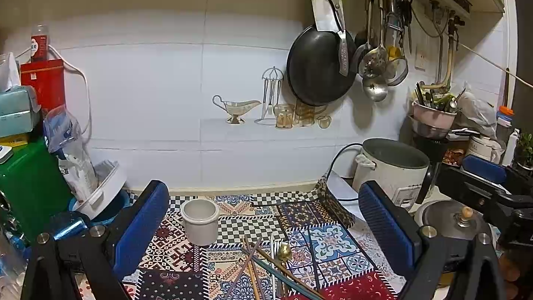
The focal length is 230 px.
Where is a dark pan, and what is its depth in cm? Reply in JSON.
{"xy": [315, 80], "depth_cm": 58.8}
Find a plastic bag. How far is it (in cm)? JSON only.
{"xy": [68, 149], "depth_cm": 36.8}
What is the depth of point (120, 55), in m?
0.500
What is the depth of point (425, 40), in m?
0.749
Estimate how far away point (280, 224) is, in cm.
59.5
